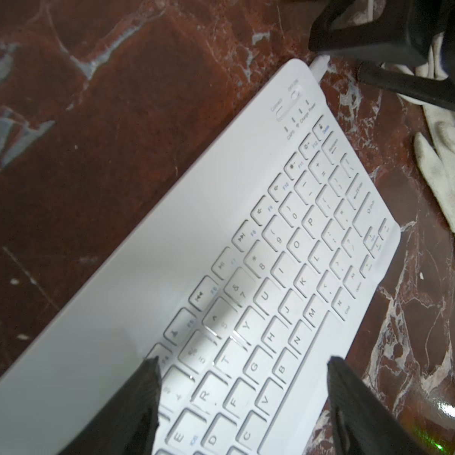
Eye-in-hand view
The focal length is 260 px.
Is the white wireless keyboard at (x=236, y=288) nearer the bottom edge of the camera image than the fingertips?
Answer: No.
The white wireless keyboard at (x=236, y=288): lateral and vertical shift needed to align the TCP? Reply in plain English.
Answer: Needs 0.004 metres to the left and 0.003 metres up to point at the white wireless keyboard.
